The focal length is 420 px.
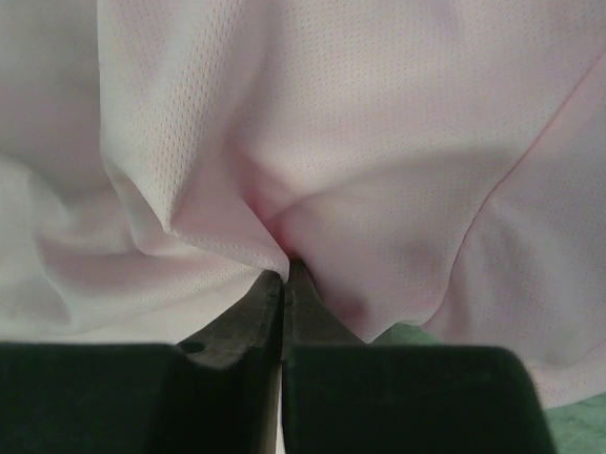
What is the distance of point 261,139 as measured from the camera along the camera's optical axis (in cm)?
12.2

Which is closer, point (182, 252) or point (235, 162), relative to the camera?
point (235, 162)

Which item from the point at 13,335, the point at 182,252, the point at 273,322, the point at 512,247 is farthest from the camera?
the point at 13,335

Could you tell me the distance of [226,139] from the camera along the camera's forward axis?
0.117 m

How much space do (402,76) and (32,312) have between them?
0.640 feet

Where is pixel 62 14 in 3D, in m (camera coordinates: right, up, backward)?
(-0.081, 0.071, -0.136)

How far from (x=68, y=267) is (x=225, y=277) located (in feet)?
0.228

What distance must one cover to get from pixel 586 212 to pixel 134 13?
12.8 centimetres

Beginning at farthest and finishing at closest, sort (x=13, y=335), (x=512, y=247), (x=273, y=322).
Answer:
1. (x=13, y=335)
2. (x=512, y=247)
3. (x=273, y=322)

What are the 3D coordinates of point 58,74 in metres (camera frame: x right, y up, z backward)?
(-0.089, 0.055, -0.147)

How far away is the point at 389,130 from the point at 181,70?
5.6 cm

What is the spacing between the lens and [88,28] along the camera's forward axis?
0.443 ft

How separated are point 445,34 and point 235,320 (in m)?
0.087

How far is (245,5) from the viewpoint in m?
0.095

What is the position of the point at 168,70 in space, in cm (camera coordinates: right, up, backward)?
(-3.2, 3.7, -9.7)

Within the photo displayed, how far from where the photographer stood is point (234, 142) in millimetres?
120

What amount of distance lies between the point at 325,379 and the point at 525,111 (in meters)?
0.100

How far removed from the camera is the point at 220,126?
0.361ft

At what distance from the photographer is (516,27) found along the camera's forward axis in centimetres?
9.9

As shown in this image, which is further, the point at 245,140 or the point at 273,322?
the point at 245,140

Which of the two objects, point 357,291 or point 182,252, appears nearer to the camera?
point 357,291

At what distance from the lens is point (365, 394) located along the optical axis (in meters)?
0.031

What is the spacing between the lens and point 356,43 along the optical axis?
0.109 m
